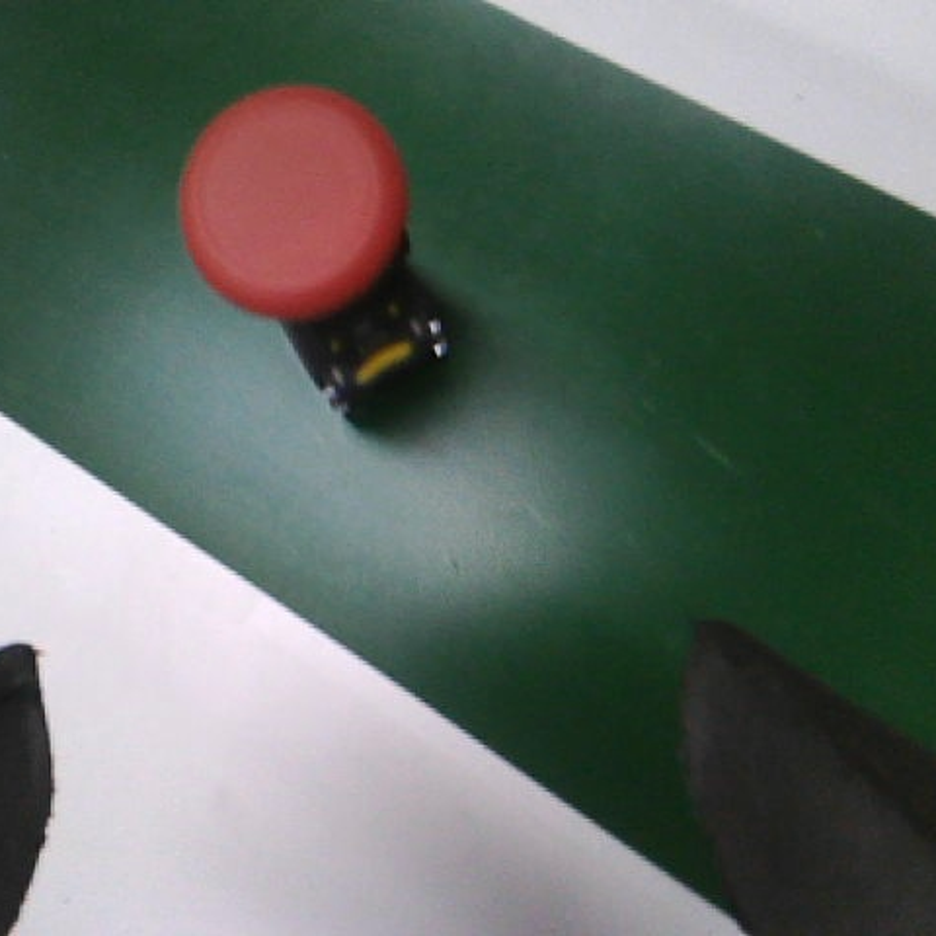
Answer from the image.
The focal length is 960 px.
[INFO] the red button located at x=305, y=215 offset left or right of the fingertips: Left by 11 millimetres
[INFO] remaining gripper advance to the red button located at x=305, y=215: 53 millimetres
